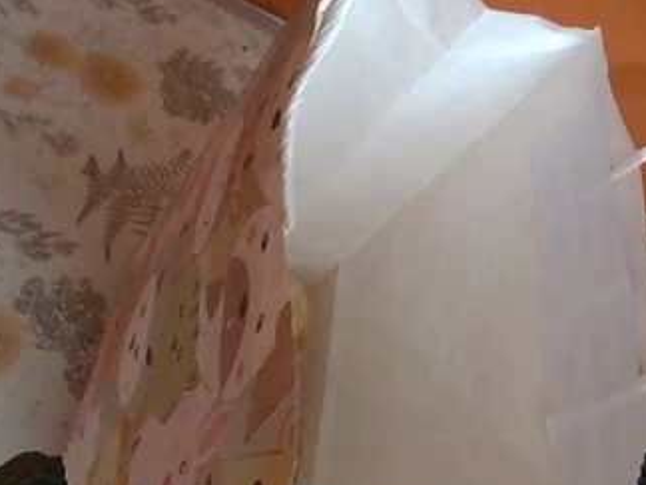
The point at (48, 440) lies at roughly 15.3 inches from the camera.
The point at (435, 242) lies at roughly 13.8 inches from the camera.
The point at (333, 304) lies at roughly 16.8 inches from the camera.
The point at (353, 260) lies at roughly 16.6 inches from the camera.
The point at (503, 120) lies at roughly 12.6 inches from the camera.
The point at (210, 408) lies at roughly 7.4 inches from the camera.
